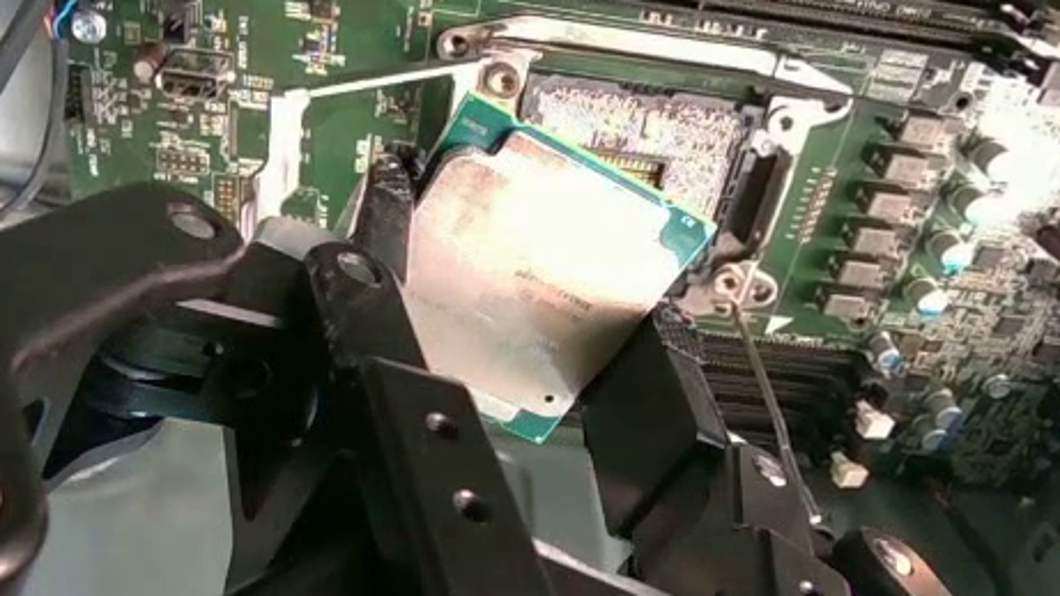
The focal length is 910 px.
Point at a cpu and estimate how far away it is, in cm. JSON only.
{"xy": [527, 258], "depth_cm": 14.5}
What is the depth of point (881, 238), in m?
0.238
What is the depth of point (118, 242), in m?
0.098
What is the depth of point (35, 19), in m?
0.187
